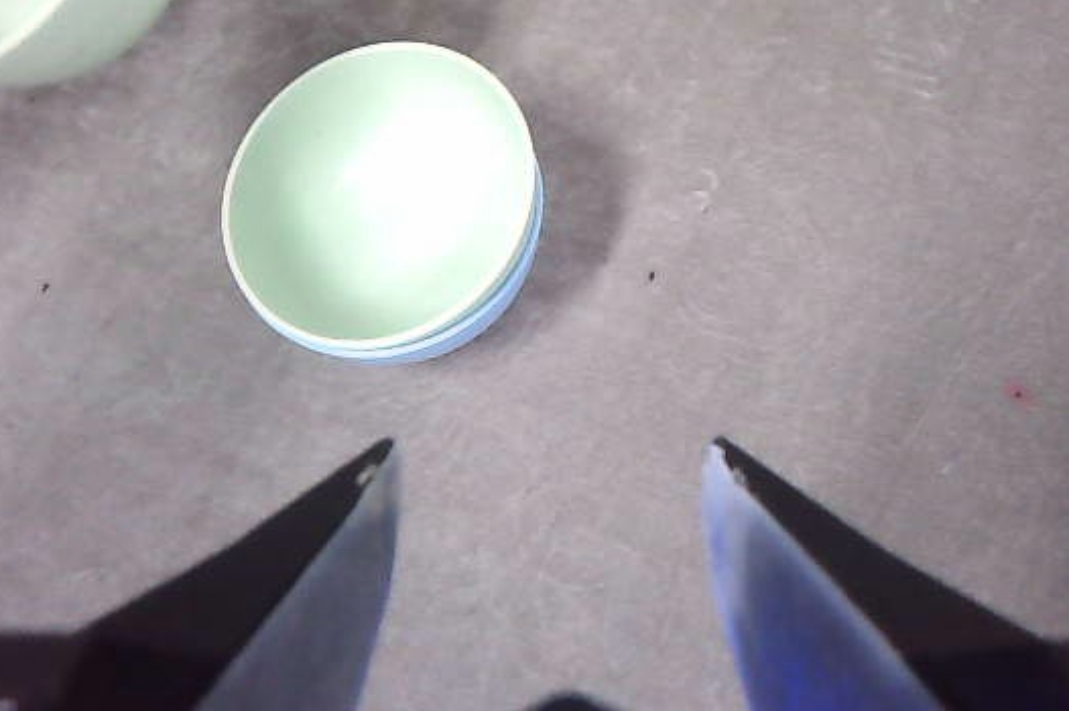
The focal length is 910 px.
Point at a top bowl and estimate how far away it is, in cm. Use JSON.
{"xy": [379, 198], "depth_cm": 43.9}
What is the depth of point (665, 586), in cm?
36.5
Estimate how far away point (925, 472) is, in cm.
37.0
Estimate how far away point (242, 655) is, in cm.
7.8
